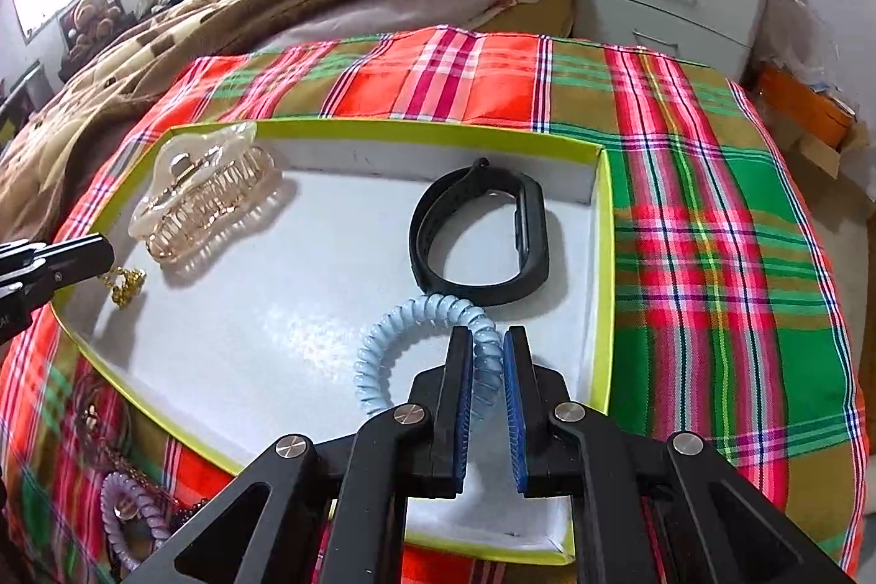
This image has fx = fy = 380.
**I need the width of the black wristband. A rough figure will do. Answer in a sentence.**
The black wristband measures 5 centimeters across.

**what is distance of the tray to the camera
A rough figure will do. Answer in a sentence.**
The estimated depth of the tray from the camera is 13 centimeters.

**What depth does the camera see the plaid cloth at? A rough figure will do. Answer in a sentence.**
The estimated depth of the plaid cloth from the camera is 13 centimeters.

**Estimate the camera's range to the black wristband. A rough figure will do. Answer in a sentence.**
The black wristband appears at a camera distance of 16 centimeters.

